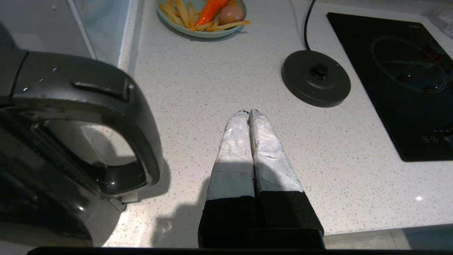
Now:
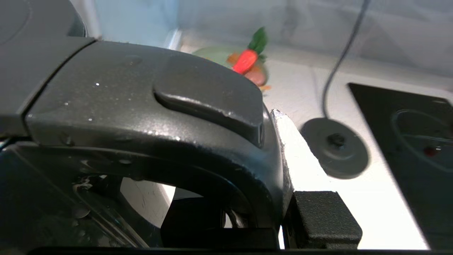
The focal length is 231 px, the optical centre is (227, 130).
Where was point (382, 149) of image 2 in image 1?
[359, 77]
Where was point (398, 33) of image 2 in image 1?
out of view
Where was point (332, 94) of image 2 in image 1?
[313, 25]
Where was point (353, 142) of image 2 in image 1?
[335, 71]
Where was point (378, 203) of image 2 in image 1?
[358, 126]
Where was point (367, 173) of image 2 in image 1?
[347, 100]
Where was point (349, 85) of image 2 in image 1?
[328, 15]
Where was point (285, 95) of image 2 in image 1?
[266, 29]
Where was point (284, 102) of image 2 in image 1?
[265, 38]
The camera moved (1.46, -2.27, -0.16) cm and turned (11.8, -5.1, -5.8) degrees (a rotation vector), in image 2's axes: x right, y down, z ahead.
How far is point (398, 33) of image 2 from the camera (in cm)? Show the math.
Match in image 1: out of view, so can't triangulate
Depth by eye ≈ 61.0 cm
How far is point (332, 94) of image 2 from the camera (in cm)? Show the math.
Match in image 1: (313, 25)
Lens distortion: small
Without the rotation = (313, 25) rotated by (-11.8, 5.1, 5.8) degrees = (338, 85)
Disparity in y = 85 - 94 = -9 px, too small to triangulate
Depth by eye ≈ 59.4 cm
